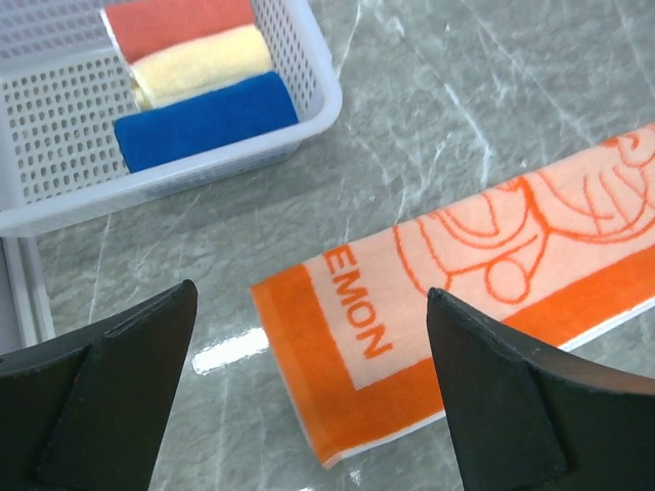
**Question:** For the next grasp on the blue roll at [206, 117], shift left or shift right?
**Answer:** left

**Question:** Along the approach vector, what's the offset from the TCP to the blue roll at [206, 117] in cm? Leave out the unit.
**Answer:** 22.9

